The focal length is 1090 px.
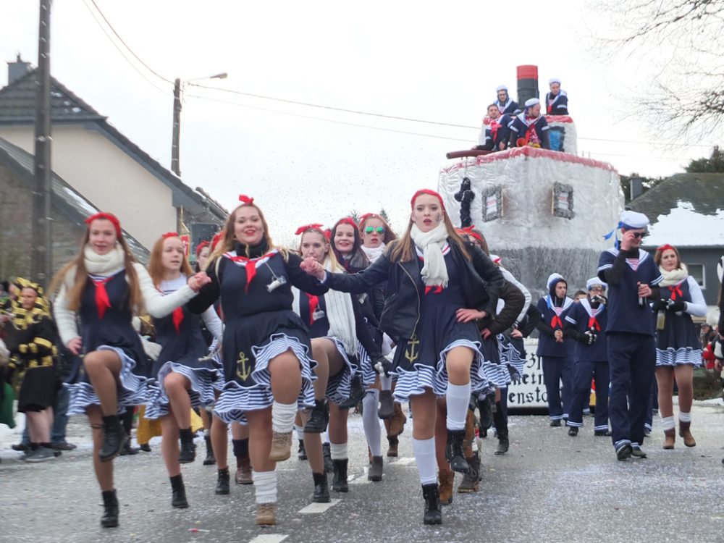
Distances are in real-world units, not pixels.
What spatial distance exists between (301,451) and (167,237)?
3.29m

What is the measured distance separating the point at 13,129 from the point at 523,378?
831 inches

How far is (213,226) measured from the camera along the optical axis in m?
11.6

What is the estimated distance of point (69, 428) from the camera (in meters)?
14.4

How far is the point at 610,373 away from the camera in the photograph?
392 inches

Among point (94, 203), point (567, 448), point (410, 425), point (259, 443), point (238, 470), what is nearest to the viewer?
point (259, 443)

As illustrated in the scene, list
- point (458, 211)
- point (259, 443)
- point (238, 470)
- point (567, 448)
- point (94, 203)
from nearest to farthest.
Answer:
point (259, 443) → point (238, 470) → point (567, 448) → point (458, 211) → point (94, 203)

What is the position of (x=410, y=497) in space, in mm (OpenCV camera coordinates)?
(340, 1575, 7562)

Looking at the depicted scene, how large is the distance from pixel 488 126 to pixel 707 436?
12.8 metres

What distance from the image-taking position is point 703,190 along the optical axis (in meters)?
59.2

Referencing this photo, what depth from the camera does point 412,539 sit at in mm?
5906

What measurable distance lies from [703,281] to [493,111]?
35820 mm

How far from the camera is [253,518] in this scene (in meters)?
6.84

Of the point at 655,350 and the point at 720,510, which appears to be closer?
the point at 720,510

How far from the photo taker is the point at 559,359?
566 inches

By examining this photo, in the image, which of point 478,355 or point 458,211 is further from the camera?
point 458,211

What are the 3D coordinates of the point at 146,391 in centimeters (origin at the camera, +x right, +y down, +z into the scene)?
(-138, 77, 696)

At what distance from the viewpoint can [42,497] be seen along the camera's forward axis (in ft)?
27.0

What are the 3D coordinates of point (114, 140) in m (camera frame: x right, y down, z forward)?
(-7.20, -3.79, 31.53)

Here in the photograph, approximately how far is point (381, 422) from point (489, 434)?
1.71 meters

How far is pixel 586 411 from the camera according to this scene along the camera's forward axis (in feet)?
54.1

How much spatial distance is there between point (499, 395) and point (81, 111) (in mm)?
23542

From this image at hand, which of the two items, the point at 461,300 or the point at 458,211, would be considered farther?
the point at 458,211
